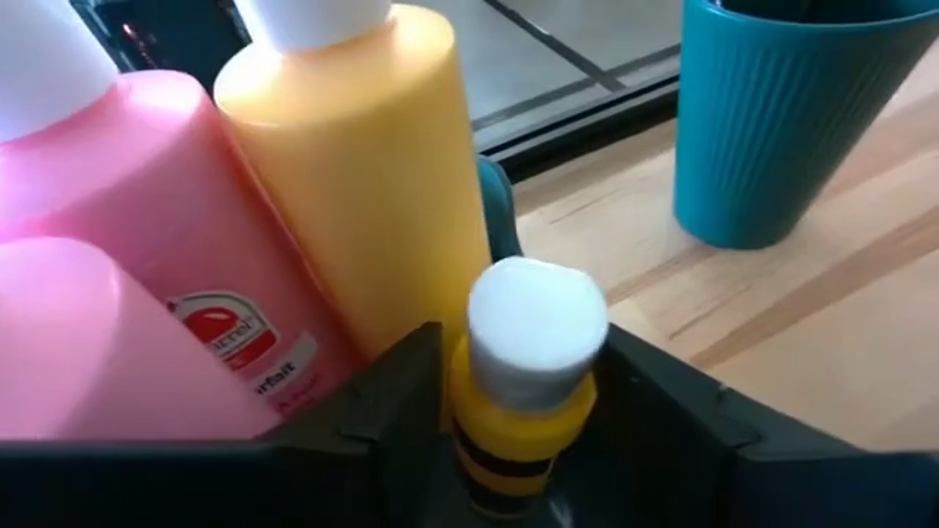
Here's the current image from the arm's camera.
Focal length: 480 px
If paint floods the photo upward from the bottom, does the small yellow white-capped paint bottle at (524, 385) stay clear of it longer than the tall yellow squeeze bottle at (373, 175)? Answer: No
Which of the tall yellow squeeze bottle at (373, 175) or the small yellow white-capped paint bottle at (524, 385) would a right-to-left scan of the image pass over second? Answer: The tall yellow squeeze bottle
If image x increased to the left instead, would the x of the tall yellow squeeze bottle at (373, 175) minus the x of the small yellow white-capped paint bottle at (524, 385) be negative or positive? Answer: Positive
